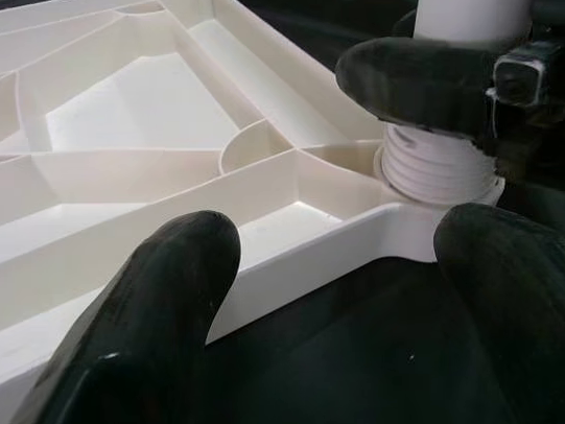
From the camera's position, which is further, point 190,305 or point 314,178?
point 314,178

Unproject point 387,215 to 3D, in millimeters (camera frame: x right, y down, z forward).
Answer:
(43, 2, 175)

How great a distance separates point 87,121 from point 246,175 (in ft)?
0.530

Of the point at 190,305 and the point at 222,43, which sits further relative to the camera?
the point at 222,43

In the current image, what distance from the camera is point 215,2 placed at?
40.0 centimetres

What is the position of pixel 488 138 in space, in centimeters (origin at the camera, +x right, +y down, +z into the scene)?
(5.6, -2.0, 11.3)

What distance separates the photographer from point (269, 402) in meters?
0.153

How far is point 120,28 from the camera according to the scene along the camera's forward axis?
0.340 meters

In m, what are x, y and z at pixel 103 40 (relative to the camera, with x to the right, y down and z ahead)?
(-0.136, -0.132, 0.334)

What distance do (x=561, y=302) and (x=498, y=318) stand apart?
0.015 meters

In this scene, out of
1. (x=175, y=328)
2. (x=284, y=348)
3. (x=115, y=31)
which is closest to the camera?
(x=175, y=328)

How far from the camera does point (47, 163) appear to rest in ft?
0.716

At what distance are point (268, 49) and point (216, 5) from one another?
0.117 metres

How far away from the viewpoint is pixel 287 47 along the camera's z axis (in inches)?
11.42

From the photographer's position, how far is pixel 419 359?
157 mm

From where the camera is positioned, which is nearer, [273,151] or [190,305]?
[190,305]

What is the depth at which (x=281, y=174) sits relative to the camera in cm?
20.7

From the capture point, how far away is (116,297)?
6.6cm

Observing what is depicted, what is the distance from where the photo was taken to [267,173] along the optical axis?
7.94 inches

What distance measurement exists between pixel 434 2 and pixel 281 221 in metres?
0.121

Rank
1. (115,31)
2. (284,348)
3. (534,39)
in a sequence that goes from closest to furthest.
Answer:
(534,39), (284,348), (115,31)

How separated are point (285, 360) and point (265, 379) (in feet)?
0.033

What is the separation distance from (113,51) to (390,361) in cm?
31.1
